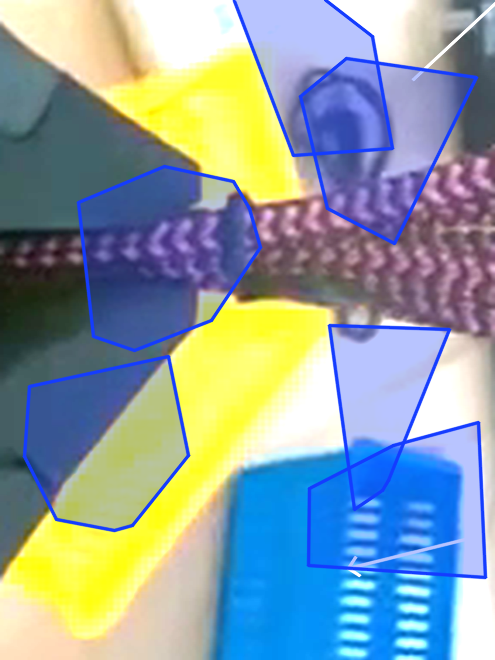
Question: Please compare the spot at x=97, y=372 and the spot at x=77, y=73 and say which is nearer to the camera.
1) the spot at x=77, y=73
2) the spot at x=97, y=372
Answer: 2

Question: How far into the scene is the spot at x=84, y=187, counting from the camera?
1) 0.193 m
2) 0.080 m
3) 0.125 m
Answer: 2

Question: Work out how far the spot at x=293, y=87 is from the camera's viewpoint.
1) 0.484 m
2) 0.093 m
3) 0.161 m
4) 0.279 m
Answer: 1

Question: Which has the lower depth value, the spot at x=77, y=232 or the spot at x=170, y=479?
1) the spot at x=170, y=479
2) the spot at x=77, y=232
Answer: 2

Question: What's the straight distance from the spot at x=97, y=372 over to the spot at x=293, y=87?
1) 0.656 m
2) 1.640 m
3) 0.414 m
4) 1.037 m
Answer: 3

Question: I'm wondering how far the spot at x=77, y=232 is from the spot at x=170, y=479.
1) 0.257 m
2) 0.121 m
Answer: 1

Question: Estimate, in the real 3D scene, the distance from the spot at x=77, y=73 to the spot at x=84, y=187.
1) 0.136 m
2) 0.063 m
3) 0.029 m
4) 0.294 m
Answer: 4

